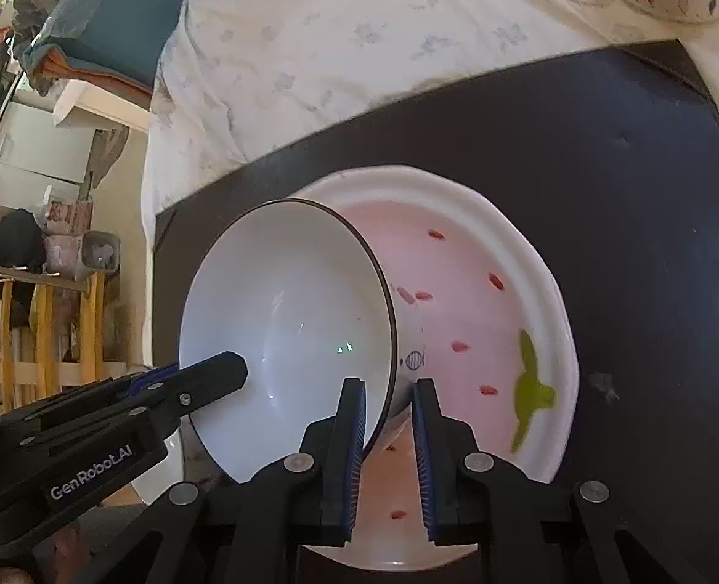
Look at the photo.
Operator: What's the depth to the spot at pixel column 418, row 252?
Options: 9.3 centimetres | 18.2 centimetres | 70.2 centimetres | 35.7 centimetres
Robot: 18.2 centimetres
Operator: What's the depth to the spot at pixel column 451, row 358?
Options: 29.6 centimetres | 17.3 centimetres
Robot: 17.3 centimetres
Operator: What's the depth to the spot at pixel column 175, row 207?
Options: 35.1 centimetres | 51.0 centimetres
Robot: 35.1 centimetres
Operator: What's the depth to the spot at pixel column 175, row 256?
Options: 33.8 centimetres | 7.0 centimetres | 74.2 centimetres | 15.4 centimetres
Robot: 33.8 centimetres
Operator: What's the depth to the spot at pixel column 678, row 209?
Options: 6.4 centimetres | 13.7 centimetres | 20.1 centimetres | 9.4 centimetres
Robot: 13.7 centimetres
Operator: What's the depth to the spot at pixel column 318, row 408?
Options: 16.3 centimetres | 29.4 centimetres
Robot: 16.3 centimetres
